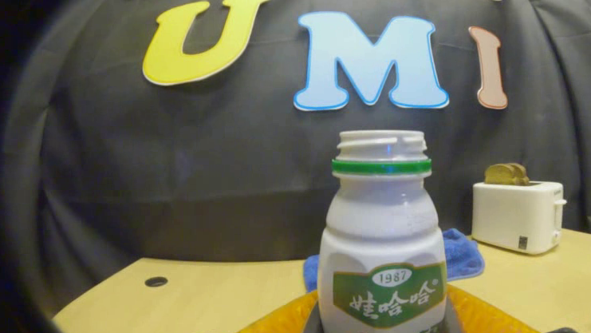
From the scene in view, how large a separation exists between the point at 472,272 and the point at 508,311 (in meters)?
0.149

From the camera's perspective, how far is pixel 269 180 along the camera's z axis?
56.9 centimetres

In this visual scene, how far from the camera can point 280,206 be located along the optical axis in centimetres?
57.4

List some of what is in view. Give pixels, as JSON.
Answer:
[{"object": "water bottle", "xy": [383, 266]}]

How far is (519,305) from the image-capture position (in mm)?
212

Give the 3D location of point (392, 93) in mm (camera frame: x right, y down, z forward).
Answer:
(221, -200, 560)

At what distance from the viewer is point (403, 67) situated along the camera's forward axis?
0.558 meters

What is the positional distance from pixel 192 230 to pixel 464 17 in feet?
3.495

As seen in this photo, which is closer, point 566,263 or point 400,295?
point 400,295

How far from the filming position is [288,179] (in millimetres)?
569

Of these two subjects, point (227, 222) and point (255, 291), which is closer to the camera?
point (255, 291)

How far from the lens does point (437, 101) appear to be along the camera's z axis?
1.842 feet

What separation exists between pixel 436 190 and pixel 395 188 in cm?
57.9

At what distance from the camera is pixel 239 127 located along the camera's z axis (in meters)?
0.565

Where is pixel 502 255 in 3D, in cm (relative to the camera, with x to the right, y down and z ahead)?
(43.8, 22.9, 40.0)

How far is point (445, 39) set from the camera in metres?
0.574

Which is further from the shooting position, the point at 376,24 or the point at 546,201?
the point at 376,24

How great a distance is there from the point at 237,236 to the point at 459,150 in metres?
0.612
